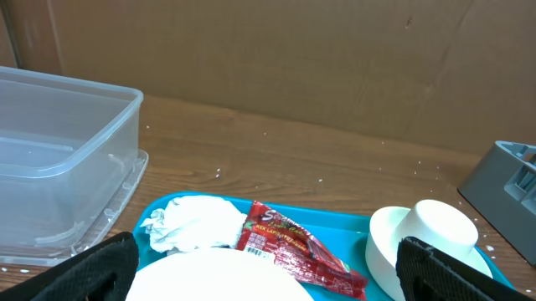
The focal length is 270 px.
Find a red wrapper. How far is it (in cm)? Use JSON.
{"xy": [274, 238], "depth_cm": 28.1}
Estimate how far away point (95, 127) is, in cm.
36.8
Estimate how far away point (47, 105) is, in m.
0.353
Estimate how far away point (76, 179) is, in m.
0.225
